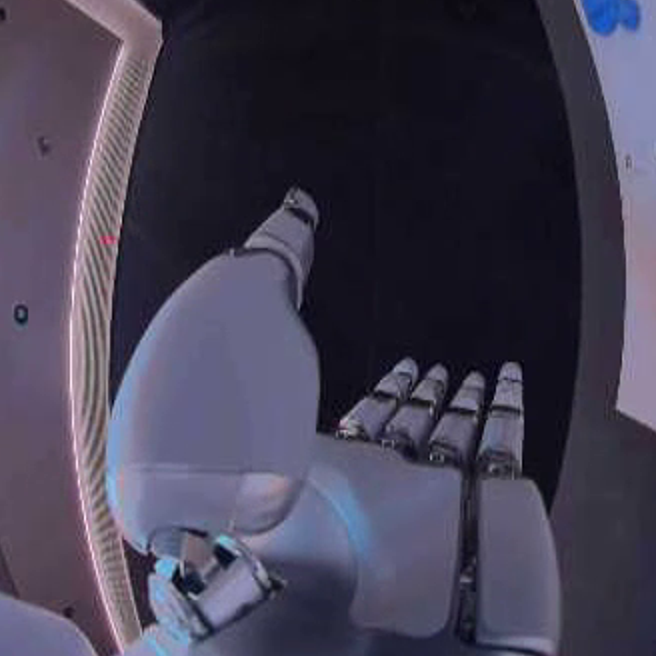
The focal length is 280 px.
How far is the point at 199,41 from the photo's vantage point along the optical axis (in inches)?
28.12

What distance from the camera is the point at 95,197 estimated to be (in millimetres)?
906

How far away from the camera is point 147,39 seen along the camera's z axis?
763mm

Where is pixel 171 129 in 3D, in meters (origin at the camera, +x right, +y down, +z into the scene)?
(-0.602, -0.589, 0.803)

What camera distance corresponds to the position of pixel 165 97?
32.71 inches

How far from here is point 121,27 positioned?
0.668 m

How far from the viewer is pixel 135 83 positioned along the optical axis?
831 millimetres

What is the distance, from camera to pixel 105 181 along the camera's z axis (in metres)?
0.906

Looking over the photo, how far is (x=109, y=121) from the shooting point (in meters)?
0.832

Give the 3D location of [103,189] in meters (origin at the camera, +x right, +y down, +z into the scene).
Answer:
(-1.043, -0.477, 0.912)

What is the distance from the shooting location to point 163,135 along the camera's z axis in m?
0.834
